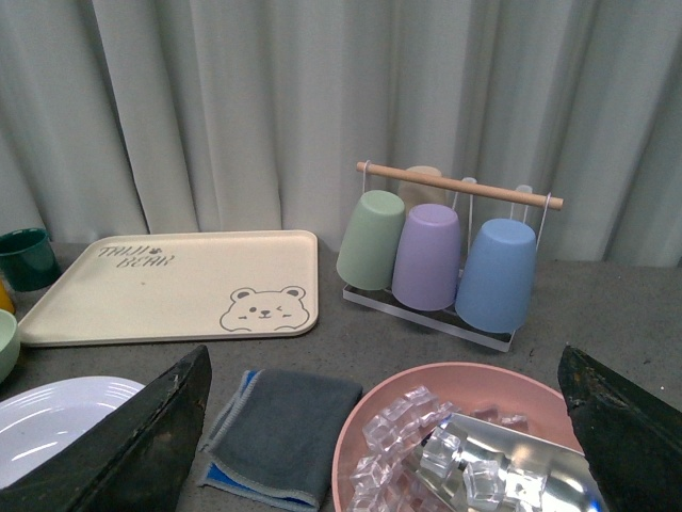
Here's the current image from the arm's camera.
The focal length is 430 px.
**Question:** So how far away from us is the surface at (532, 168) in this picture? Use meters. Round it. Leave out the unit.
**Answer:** 0.63

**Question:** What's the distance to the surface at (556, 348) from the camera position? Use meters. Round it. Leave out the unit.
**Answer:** 0.52

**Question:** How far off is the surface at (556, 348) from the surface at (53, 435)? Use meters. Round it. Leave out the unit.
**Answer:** 0.56

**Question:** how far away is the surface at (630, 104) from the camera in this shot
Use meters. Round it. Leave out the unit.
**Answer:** 0.58

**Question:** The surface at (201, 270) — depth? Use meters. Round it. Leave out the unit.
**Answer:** 0.66

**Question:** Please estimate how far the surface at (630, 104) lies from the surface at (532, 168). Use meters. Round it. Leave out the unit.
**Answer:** 0.15

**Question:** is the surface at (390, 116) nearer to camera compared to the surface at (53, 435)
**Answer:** no

